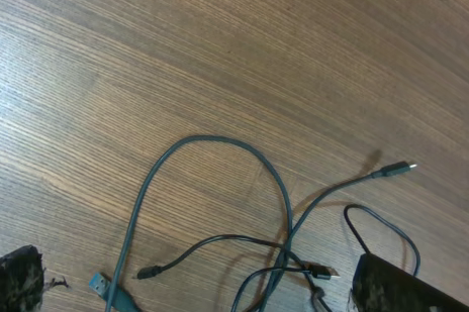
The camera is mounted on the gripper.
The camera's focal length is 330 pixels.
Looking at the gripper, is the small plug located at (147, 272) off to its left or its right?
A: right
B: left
B
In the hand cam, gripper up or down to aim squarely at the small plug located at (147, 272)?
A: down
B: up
A
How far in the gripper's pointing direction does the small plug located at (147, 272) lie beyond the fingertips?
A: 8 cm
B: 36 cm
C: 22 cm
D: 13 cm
D
